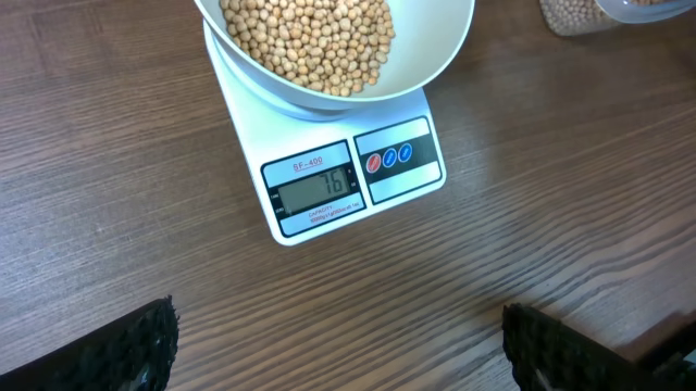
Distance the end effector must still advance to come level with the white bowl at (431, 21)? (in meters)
0.19 m

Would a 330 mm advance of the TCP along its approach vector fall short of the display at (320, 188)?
no

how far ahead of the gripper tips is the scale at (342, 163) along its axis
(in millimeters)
177 mm

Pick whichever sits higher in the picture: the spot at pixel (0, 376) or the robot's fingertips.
the robot's fingertips

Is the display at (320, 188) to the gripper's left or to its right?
left

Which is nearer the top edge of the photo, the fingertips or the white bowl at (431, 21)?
the white bowl at (431, 21)

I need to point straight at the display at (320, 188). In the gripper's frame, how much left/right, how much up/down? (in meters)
left by 0.02 m, down by 0.04 m

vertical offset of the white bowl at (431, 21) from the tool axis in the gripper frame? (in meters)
up by 0.07 m

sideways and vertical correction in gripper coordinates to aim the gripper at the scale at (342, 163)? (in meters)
left by 0.01 m, down by 0.02 m

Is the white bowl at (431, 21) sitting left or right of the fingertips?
right

